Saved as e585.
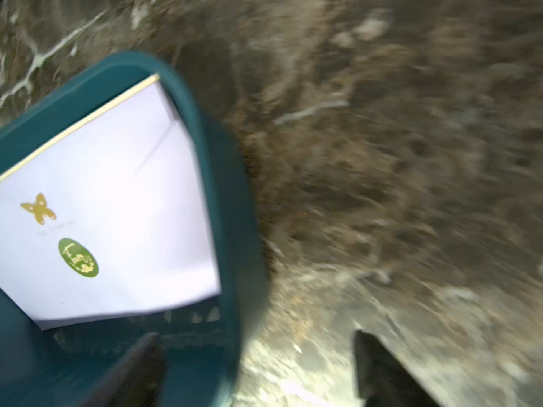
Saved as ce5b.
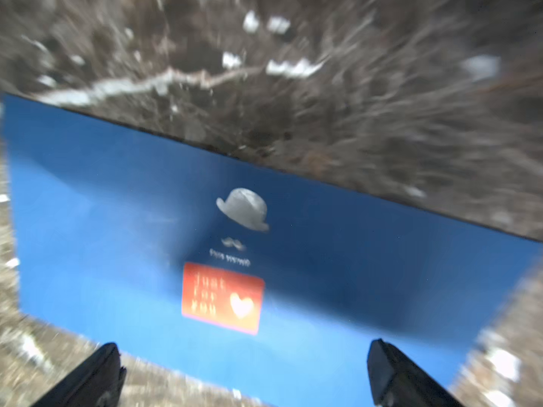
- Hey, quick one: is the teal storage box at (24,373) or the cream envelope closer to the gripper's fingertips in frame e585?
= cream envelope
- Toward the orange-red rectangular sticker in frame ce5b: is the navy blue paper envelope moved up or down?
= down
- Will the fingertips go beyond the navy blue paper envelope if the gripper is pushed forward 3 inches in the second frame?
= yep
